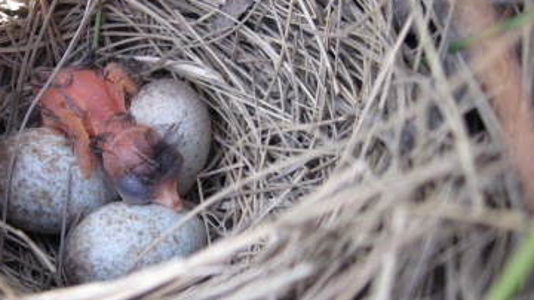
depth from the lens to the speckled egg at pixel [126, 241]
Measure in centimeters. 12.2 centimeters.
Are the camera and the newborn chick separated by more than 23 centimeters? Nope.
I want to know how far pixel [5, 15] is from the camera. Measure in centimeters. 13.4 centimeters.
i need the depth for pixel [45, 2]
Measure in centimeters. 13.5 centimeters.
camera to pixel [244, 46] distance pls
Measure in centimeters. 13.8 centimeters.
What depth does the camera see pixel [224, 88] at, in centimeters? 13.7 centimeters.
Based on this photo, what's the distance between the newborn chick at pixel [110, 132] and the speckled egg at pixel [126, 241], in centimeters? 1.8 centimeters.
